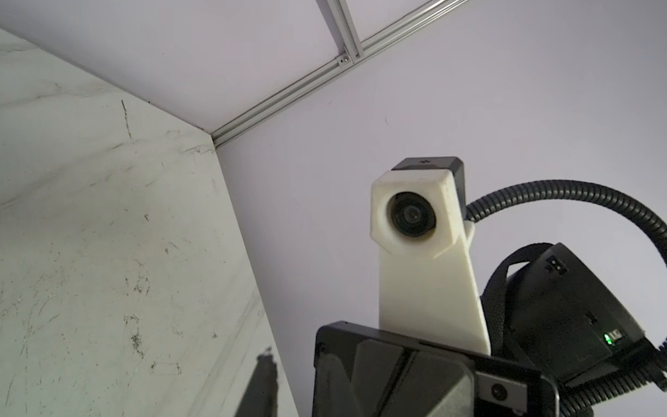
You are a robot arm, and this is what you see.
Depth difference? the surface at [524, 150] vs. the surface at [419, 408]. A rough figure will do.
Relative to the surface at [419, 408], the surface at [524, 150] is further back by 0.59 metres.
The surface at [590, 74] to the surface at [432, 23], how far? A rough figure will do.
Measured point to point, the surface at [590, 74] and the surface at [432, 23] are 0.31 metres apart.
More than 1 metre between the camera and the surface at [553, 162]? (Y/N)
N
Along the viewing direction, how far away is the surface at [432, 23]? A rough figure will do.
From the viewpoint of this photo, the surface at [432, 23] is 0.78 metres away.
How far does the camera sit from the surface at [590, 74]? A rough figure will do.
From the lens, the surface at [590, 74] is about 0.71 metres away.
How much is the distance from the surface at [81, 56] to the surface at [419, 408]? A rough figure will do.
Measured in 3D, the distance from the surface at [81, 56] to the surface at [419, 408] is 0.62 metres.
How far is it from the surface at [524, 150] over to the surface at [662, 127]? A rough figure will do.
A straight line from the surface at [524, 150] to the surface at [662, 127] would be 0.22 metres long.
